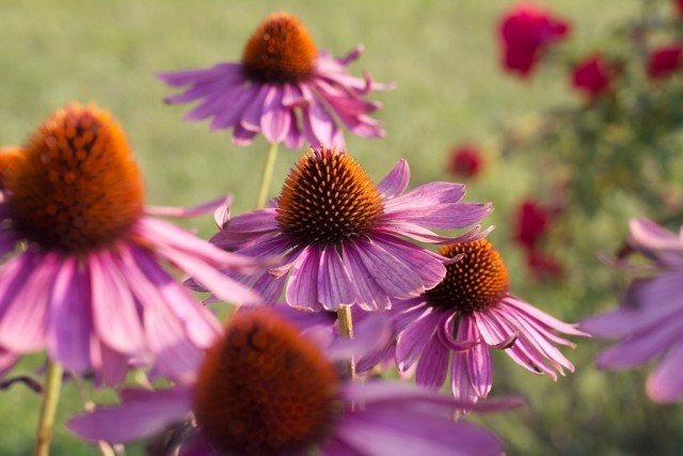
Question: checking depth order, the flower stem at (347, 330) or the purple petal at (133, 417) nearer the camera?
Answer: The purple petal.

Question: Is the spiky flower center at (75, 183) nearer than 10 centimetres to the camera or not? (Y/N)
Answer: N.

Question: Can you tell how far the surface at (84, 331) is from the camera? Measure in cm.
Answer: ~31.3 centimetres.

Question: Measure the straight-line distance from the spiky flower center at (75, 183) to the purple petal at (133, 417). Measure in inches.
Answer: ~2.8 inches.

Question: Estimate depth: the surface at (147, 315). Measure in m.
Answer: ~0.321 metres.

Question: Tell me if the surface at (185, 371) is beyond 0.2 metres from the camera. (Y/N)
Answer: Y.

